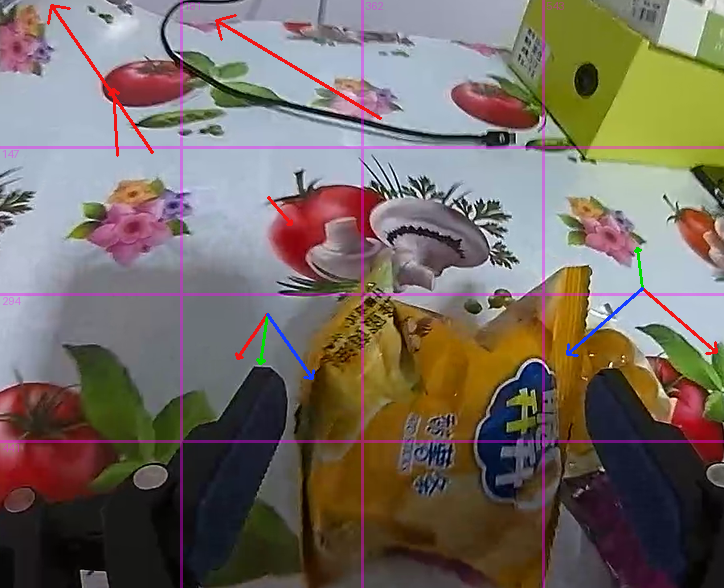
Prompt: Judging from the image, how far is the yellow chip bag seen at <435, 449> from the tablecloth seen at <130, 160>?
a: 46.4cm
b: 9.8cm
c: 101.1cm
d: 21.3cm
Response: d

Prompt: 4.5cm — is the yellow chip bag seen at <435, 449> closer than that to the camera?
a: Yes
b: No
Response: b

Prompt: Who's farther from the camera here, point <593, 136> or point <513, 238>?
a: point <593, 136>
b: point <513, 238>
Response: a

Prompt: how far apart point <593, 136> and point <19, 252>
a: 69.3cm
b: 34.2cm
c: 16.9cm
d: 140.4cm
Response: b

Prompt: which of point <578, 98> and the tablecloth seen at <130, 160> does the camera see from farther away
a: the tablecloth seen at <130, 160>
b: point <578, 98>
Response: b

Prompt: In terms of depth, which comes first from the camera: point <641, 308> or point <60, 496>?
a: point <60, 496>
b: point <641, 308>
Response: a

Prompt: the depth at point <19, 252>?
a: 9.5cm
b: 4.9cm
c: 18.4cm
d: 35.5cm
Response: c

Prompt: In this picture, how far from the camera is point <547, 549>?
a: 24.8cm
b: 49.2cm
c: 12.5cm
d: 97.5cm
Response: c

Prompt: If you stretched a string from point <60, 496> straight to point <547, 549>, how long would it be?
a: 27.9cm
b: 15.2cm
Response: b

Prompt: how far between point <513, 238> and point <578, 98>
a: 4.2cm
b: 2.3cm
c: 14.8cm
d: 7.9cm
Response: c

